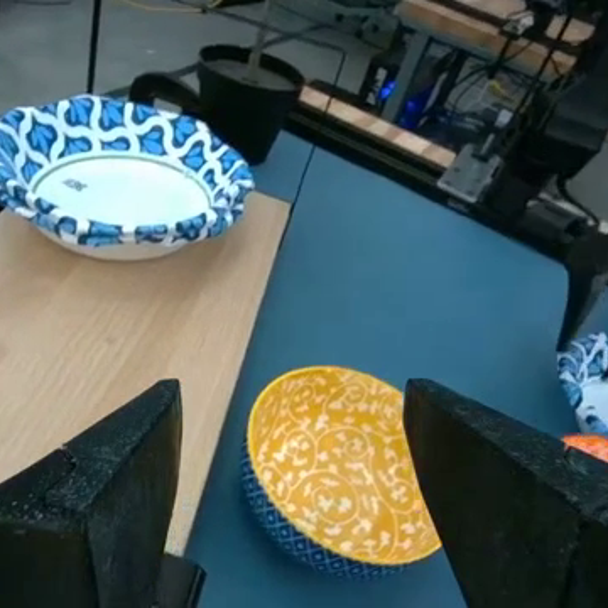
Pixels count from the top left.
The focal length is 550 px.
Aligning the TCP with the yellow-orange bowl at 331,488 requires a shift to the right.
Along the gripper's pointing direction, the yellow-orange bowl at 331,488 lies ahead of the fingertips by 17.5 cm.
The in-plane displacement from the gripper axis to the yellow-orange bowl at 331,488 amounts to 4.2 cm right and 15.7 cm down.
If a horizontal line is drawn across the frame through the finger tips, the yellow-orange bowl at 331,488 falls below it.
